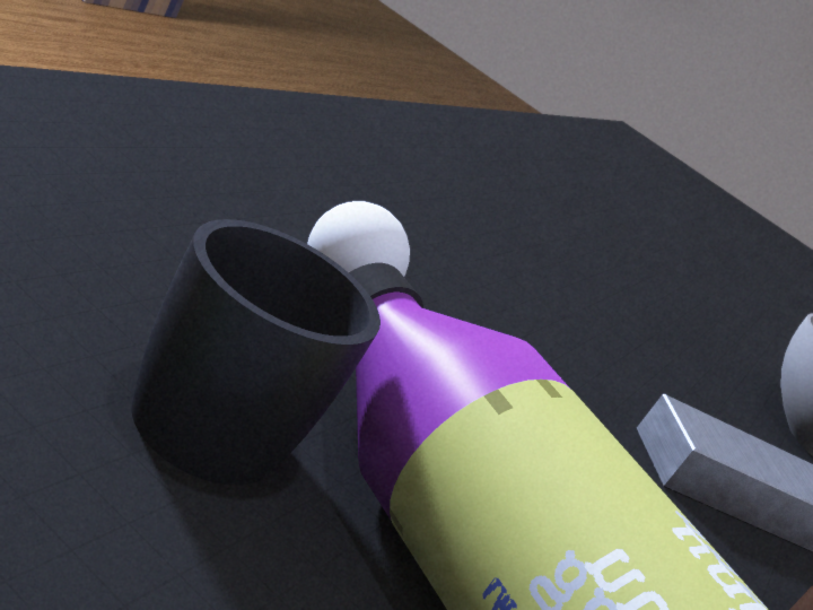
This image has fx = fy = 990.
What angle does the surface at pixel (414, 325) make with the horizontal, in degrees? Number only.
44
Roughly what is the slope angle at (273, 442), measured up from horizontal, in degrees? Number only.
83
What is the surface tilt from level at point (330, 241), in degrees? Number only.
77
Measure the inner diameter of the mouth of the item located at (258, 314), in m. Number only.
0.047
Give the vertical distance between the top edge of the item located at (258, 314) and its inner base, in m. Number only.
0.049
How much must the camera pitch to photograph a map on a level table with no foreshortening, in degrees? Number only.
68
